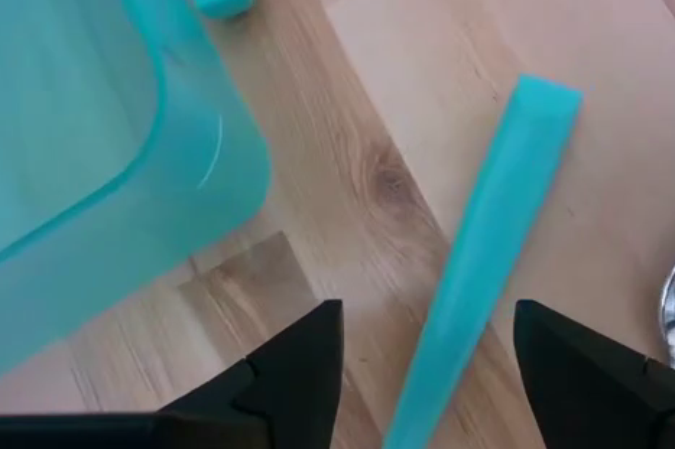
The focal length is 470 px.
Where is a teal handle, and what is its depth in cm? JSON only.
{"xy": [536, 124], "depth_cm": 12.6}
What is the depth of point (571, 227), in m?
0.13
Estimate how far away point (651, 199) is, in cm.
12.9
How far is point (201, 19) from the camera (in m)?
0.16
